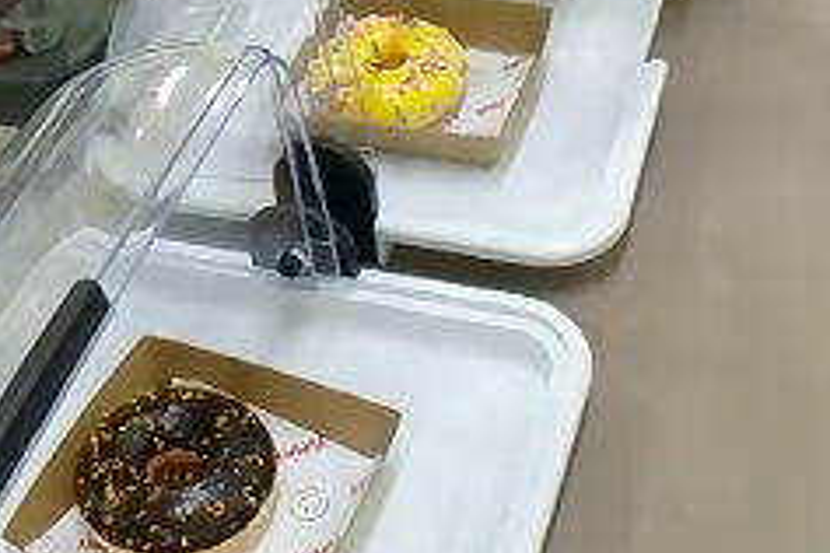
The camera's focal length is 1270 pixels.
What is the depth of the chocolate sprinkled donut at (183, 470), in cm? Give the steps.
True size ≈ 9.2 cm
Edges: (91, 531), (257, 421)
Apparent size = sqrt((257 - 91)^2 + (531 - 421)^2) = 199 px
Depth = focal length * true size / apparent size = 1270 * 9.2 / 199 = 58.7 cm
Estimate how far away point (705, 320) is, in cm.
63.0
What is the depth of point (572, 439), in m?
0.595
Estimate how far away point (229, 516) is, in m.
0.554
